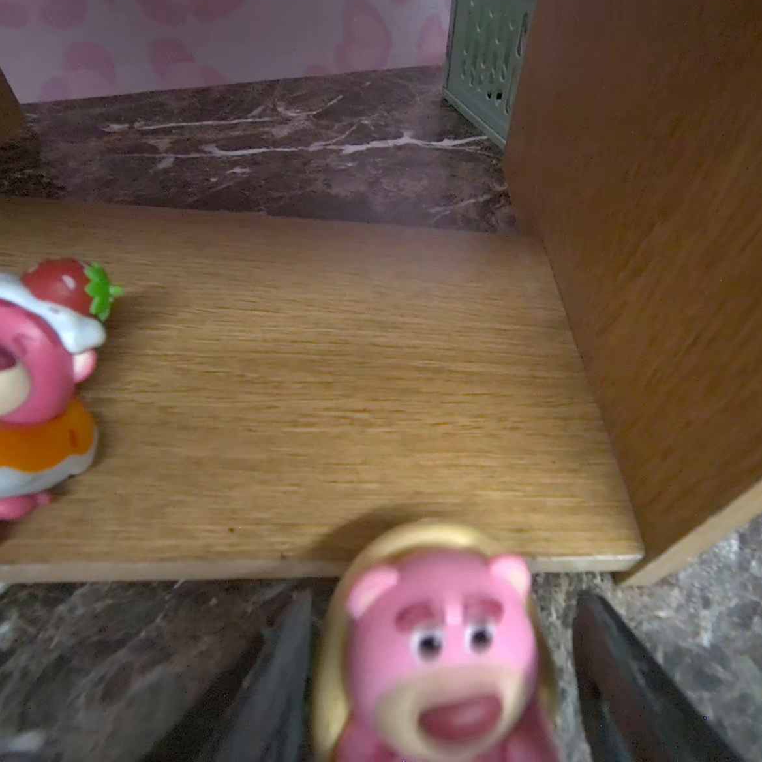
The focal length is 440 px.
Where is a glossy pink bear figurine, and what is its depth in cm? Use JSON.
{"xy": [441, 664], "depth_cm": 7.4}
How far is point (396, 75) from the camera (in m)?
0.39
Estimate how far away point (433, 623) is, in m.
0.08
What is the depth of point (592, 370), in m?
0.16
